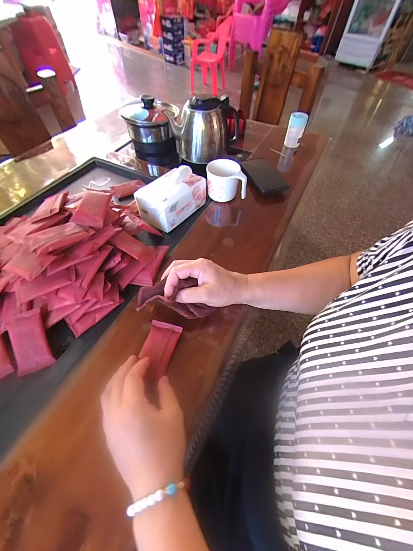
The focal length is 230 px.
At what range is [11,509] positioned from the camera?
0.248m

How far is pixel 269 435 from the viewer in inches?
16.57

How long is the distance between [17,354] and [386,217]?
2.183 m

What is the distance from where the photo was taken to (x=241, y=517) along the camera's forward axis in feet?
1.102

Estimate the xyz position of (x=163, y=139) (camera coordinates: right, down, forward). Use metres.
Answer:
(-0.127, -0.398, 0.676)

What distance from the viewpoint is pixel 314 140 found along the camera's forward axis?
75.0 cm

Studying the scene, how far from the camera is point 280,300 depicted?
36.6cm

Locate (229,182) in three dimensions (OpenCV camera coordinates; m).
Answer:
(0.050, -0.205, 0.508)

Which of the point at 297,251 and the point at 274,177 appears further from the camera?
the point at 297,251

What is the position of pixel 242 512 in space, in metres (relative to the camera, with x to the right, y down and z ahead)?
(0.053, 0.351, 0.341)

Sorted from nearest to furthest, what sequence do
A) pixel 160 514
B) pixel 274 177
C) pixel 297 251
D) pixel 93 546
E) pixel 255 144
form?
pixel 160 514 → pixel 93 546 → pixel 274 177 → pixel 255 144 → pixel 297 251

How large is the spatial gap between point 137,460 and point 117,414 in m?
0.048

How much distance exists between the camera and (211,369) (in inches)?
13.07

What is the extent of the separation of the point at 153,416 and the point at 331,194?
2.078 metres

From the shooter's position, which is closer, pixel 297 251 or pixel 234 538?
pixel 234 538

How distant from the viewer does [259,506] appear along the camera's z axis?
346 millimetres

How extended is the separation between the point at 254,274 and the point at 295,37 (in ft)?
4.614

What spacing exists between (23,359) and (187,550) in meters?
0.316

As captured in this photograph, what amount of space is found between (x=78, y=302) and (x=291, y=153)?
75.5cm

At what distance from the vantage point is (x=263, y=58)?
1.294 meters

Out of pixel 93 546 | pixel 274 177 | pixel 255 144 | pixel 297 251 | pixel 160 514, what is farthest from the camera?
pixel 297 251

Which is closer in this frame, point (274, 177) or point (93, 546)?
point (93, 546)

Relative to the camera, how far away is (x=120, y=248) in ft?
1.341
